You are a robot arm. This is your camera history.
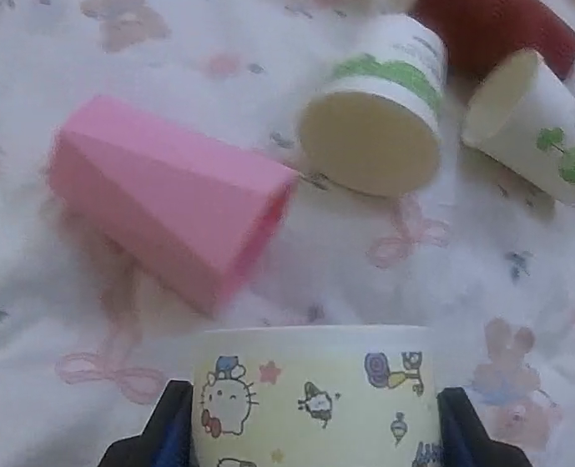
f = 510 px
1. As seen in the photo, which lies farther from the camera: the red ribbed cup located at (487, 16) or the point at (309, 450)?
red ribbed cup located at (487, 16)
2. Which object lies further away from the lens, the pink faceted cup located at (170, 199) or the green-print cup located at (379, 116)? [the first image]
green-print cup
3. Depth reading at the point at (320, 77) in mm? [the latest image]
297
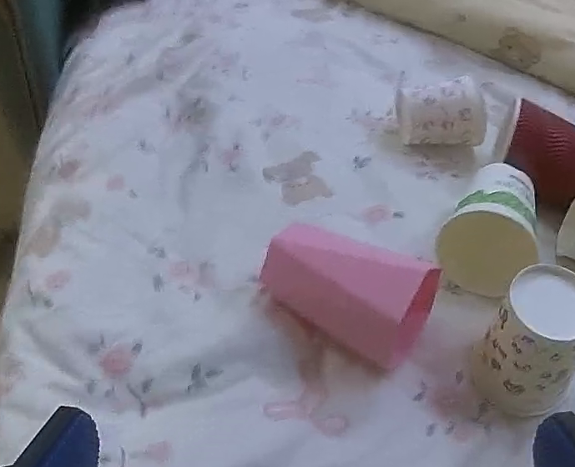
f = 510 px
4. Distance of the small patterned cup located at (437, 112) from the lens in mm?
436
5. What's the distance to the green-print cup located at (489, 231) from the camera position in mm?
311
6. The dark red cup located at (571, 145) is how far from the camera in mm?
371
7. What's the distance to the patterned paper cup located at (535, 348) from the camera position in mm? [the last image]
241
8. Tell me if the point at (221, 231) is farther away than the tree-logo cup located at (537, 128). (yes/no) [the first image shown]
no
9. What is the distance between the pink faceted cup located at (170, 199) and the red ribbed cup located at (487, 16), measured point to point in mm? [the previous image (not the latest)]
220
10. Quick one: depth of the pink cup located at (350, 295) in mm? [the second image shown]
278
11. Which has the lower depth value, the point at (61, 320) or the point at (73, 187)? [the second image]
point at (61, 320)
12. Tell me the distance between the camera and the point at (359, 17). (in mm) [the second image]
688
